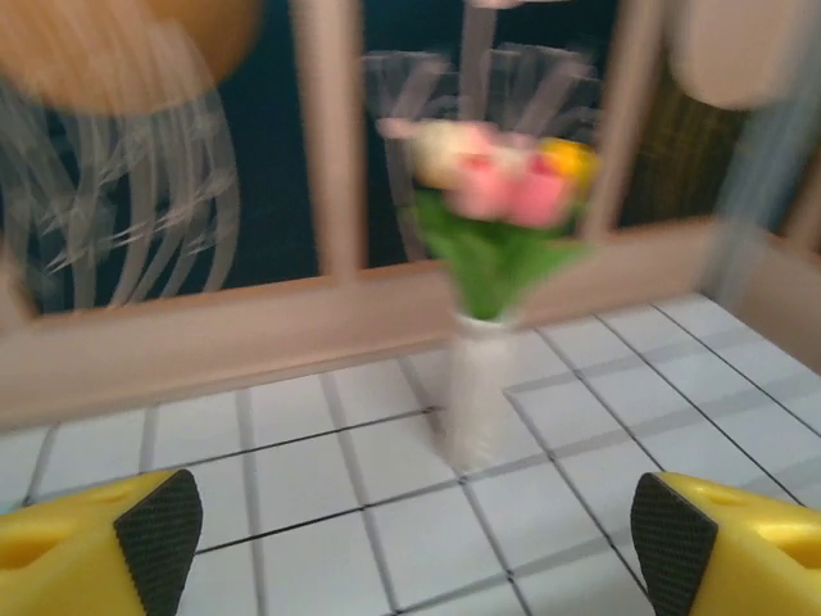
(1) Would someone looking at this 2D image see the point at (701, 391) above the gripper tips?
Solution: Yes.
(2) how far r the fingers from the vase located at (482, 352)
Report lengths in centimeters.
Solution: Distance is 33.5 centimetres.
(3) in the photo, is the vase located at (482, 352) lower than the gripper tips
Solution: No.
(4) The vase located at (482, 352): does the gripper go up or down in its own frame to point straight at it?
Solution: Move down.
